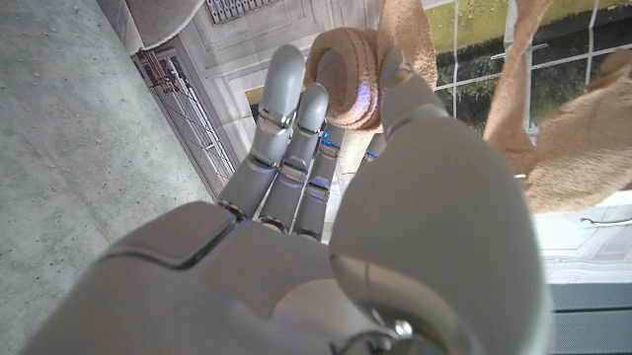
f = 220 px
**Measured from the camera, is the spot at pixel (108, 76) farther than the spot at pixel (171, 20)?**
yes

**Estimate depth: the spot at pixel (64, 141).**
40.7 cm

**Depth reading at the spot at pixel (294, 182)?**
12.0 cm

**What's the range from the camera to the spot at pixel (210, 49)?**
45.0 cm

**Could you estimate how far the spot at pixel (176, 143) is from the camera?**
67.1 cm

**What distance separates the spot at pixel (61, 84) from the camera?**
41.2 cm

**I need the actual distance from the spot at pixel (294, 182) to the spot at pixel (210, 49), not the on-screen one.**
46.6 cm

